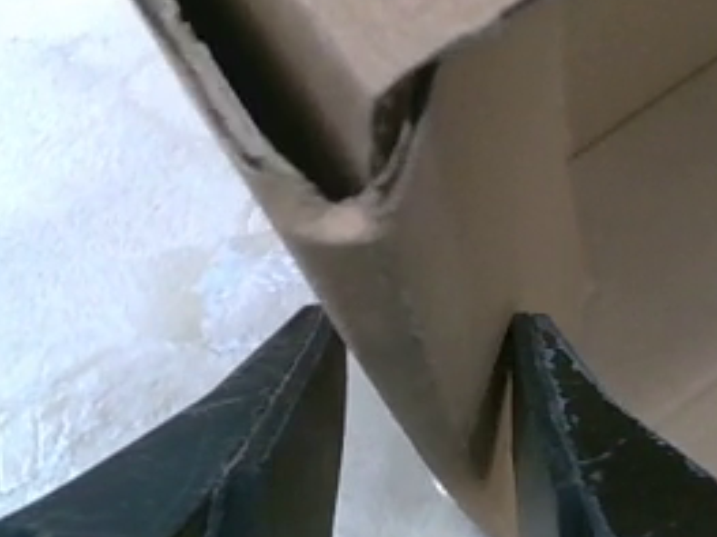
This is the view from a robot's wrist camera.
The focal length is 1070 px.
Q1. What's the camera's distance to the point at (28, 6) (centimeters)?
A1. 27.0 centimeters

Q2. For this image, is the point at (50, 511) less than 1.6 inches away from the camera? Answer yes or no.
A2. No

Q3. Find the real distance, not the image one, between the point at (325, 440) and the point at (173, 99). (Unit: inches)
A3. 5.9 inches

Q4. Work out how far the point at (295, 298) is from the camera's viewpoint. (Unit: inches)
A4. 9.5 inches

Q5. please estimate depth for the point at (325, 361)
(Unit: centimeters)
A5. 13.0 centimeters

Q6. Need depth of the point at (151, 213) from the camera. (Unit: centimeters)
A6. 25.1 centimeters

